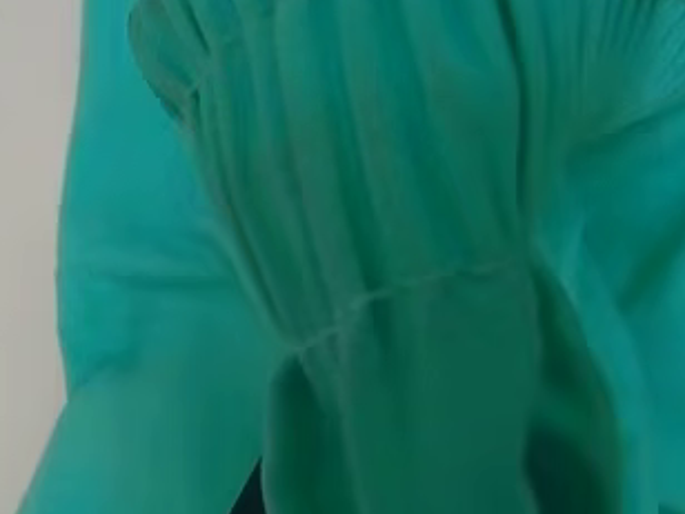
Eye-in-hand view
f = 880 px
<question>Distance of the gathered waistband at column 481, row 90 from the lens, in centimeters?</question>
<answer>It's roughly 6.7 centimeters from the lens.</answer>
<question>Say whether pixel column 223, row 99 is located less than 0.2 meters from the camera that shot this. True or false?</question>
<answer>True.</answer>
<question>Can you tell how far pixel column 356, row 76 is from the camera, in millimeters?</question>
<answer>The depth is 67 millimeters.</answer>
